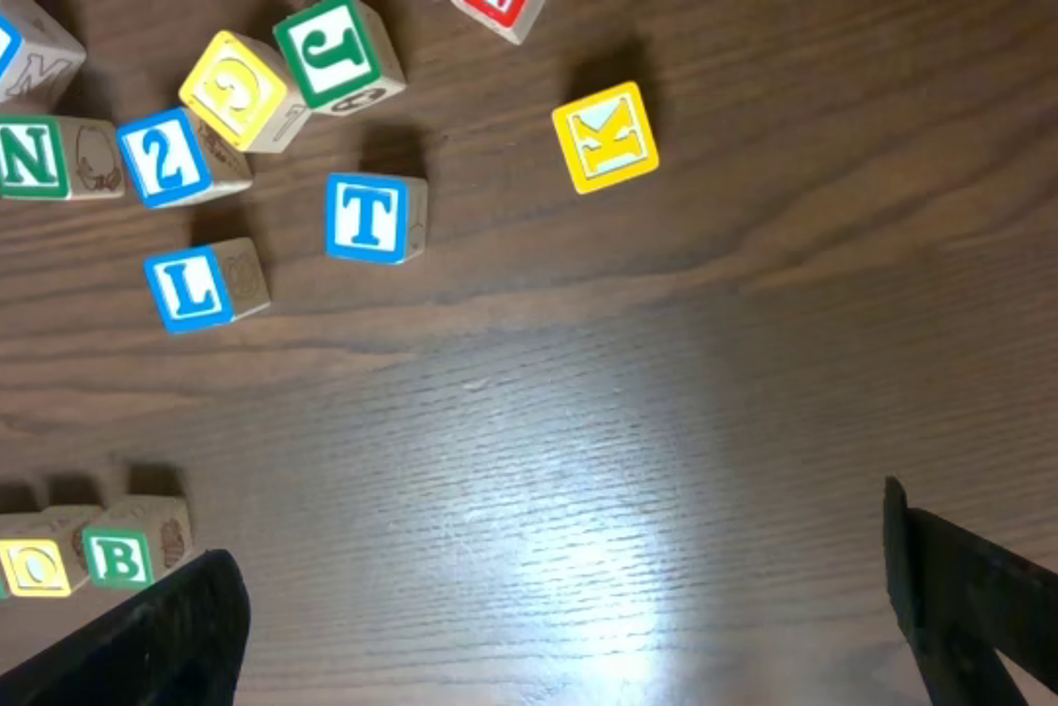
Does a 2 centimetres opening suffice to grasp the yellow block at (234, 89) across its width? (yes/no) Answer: No
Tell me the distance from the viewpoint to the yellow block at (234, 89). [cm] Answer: Roughly 22.4 centimetres
